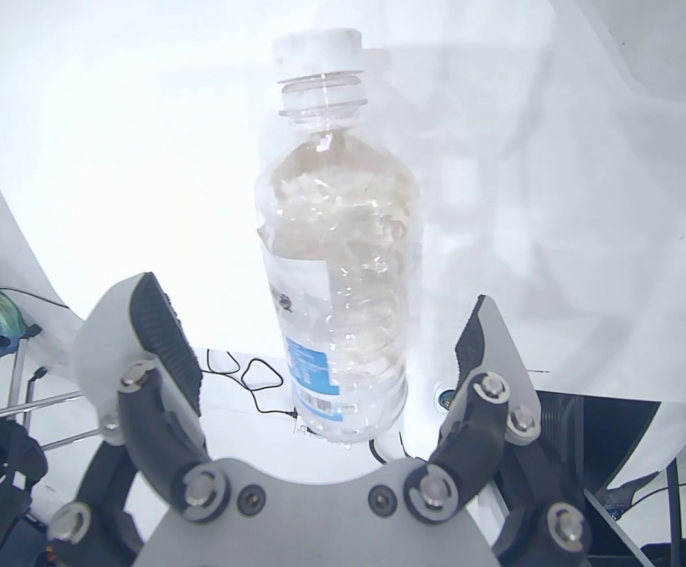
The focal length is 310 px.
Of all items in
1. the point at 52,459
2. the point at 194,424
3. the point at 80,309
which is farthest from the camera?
the point at 52,459

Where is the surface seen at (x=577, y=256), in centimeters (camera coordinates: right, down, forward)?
(11.8, -1.4, 15.8)

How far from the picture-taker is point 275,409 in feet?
4.257

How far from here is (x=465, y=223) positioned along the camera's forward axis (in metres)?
0.158

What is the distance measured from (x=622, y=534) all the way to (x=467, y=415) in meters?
0.885

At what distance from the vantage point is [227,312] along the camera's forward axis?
0.218 meters

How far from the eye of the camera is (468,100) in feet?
0.424

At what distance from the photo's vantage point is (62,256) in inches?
8.44

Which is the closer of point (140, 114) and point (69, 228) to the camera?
point (140, 114)

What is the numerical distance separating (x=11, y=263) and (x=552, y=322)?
1.794 metres

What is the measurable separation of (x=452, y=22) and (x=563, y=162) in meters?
0.075

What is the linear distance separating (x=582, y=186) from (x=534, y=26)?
0.070m

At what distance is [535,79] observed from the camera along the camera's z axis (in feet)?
0.400

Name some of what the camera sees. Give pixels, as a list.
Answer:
- bottle label (310, 363)

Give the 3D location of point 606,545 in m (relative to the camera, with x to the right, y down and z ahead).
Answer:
(0.544, 0.539, 0.599)

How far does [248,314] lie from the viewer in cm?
21.5

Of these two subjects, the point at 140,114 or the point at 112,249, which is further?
the point at 112,249

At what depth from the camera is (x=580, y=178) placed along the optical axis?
13.9cm
